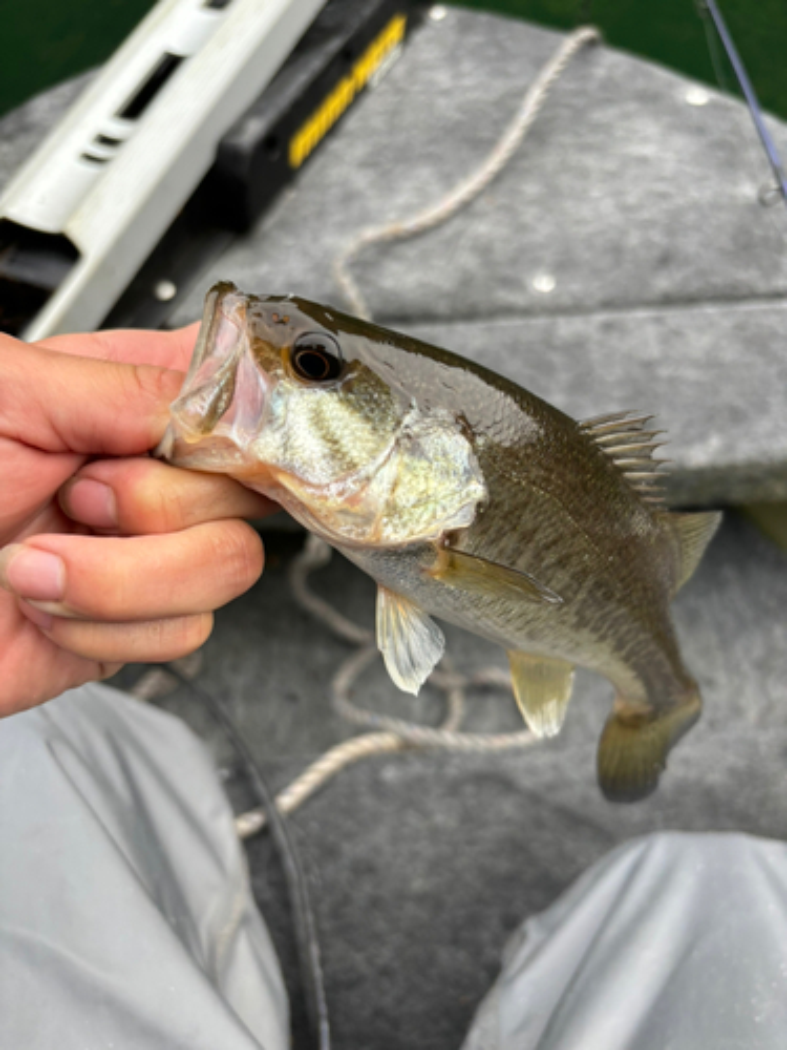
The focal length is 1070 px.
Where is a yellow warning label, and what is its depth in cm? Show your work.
Pixel: (345, 91)
Edges: (290, 166), (406, 15)
Span in pixels = √((406 - 290)² + (166 - 15)²) = 190 px
Real span ≈ 9.5 cm
Distance = focal length × real span / span in pixels = 1070 × 9.5 / 190 = 53.5 cm
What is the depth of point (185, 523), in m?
0.278
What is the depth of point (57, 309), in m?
0.399
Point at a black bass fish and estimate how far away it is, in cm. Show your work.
Pixel: (460, 511)
Edges: (204, 322), (699, 700)
Span in pixels = √((699 - 204)² + (700 - 322)²) = 623 px
Real span ≈ 16.7 cm
Distance = focal length × real span / span in pixels = 1070 × 16.7 / 623 = 28.7 cm
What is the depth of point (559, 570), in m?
0.304
